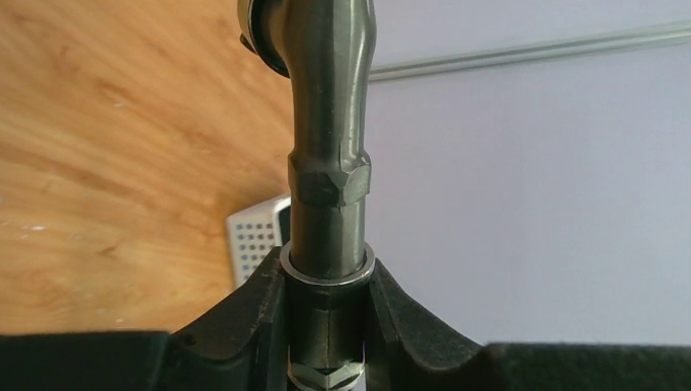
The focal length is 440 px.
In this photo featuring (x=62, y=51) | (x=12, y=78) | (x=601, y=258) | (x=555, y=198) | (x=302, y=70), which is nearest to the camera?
(x=302, y=70)

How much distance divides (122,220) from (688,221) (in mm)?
891

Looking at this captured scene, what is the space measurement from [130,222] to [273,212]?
0.185 meters

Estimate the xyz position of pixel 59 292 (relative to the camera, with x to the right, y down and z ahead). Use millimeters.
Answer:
(-248, 84, 364)

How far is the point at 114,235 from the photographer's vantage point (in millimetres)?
425

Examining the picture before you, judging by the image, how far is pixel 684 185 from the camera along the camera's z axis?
0.791 metres

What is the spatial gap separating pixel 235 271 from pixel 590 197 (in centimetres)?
66.3

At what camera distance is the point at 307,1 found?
0.297 ft

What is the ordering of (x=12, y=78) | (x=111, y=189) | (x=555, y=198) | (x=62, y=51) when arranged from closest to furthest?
1. (x=12, y=78)
2. (x=62, y=51)
3. (x=111, y=189)
4. (x=555, y=198)

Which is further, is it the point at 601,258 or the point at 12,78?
the point at 601,258

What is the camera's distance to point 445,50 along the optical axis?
0.968 meters

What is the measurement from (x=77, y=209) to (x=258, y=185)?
0.340 meters

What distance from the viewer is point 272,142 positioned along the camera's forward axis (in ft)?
2.492

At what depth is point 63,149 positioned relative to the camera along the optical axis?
1.231ft

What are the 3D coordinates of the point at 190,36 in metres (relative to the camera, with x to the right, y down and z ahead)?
(-0.198, -0.202, 0.557)

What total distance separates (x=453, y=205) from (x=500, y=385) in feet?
2.955

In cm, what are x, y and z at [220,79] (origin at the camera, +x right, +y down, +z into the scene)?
(-17.8, -16.3, 61.6)

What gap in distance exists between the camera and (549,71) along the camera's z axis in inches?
36.43

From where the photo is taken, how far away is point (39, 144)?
0.355 m

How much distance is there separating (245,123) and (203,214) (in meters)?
0.181

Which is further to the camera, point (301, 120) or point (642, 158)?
point (642, 158)

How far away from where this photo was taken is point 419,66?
3.289 ft

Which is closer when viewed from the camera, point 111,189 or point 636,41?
point 111,189
